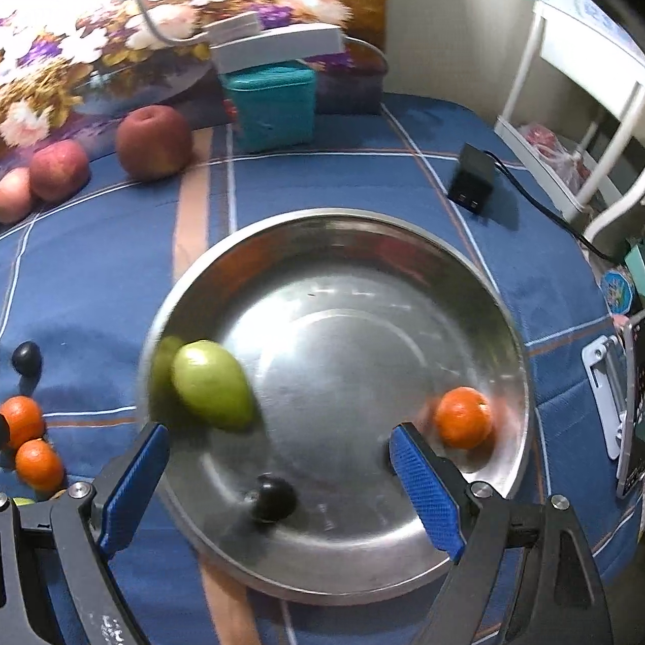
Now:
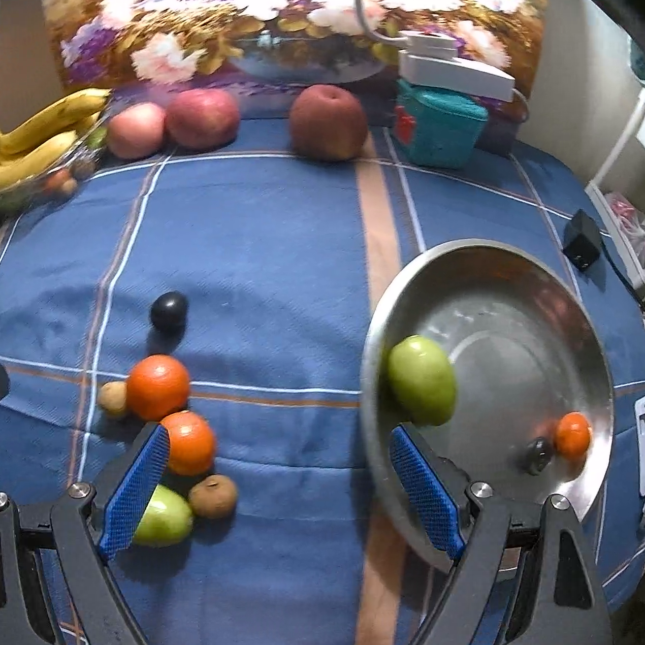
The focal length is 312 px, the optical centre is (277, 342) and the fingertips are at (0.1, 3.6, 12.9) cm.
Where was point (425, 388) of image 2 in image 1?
[196, 396]
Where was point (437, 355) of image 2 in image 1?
[214, 358]
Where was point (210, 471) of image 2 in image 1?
[61, 486]
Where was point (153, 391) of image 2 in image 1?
[13, 425]
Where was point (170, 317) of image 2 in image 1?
[25, 363]
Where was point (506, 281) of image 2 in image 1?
[342, 250]
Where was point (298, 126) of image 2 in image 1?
[122, 156]
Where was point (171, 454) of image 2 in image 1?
[24, 474]
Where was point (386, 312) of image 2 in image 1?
[160, 323]
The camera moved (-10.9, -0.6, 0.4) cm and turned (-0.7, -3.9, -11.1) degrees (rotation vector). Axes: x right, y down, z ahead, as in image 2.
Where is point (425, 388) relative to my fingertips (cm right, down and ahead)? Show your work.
Match in image 1: (196, 396)
Lens distortion: large, but it mostly cancels out here
With the camera's turn undone = (196, 396) rotated by (0.7, 3.9, 11.1) degrees = (210, 377)
Shift in x = 210 - 425 = -215 px
Pixels from centre = 210 - 277 = -67 px
Depth = (focal length * move right - pixels from centre * move ahead) / shift = (312 * (-10.9) - (-67) * 0.4) / (-215) = (-3400.8 - (-26.8)) / (-215) = -3374 / (-215) = 15.7 cm
Right of the camera ~ 8.2 cm
Down from the camera ~ 2.5 cm
From the fingertips = (right, down, depth) - fingertips = (8.2, 2.5, 15.7) - (0.1, 3.6, 12.9) = (8.1, -1.1, 2.8) cm
Would closing now pinch that exact spot? no
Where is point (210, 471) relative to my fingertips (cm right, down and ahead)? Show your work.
Match in image 1: (61, 486)
Lens distortion: too large to triangulate
Depth ~ 16.6 cm
Right of the camera ~ -3.9 cm
Down from the camera ~ 7.4 cm
From the fingertips = (right, down, depth) - fingertips = (-3.9, 7.4, 16.6) - (0.1, 3.6, 12.9) = (-4.0, 3.8, 3.7) cm
Would closing now pinch that exact spot? no
